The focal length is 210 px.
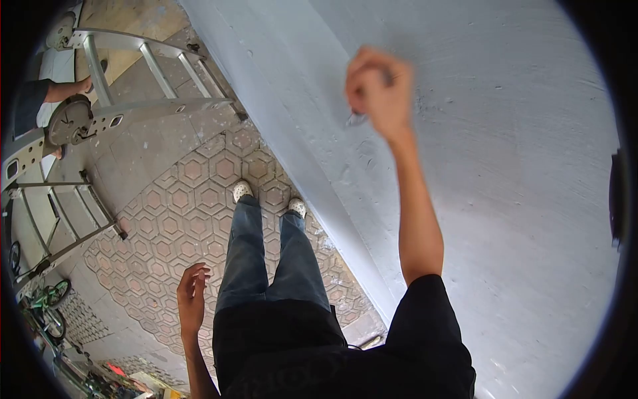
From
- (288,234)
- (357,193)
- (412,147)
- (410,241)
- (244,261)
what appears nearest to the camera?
(412,147)

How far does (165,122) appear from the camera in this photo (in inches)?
34.52

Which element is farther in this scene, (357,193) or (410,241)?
(357,193)

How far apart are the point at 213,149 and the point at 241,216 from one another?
0.427 m

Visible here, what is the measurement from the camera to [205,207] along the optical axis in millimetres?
1115

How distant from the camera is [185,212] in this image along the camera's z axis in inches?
42.17

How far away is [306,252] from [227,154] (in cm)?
73.4

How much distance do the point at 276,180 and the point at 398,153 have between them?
102.6 cm

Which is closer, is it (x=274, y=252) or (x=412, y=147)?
(x=412, y=147)

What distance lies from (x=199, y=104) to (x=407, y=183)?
0.784m

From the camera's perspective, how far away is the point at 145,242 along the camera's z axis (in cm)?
102.3

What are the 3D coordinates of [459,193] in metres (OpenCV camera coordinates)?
(0.250, -0.013, 0.287)

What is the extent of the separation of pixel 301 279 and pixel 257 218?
0.484 m

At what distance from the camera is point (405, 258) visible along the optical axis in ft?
0.981

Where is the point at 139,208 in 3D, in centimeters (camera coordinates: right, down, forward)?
(-113.1, 4.9, 96.4)

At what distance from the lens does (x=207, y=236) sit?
1163 mm

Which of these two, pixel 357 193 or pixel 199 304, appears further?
pixel 357 193

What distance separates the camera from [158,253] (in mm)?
1064

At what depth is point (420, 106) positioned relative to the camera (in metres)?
0.257

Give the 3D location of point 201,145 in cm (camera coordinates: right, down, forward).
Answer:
(-63.9, -31.2, 100.5)

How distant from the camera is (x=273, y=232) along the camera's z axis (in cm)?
127.9

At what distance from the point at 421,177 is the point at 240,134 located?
1043mm

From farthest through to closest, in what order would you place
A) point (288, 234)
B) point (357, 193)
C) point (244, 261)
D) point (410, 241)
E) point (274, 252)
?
point (274, 252)
point (288, 234)
point (244, 261)
point (357, 193)
point (410, 241)
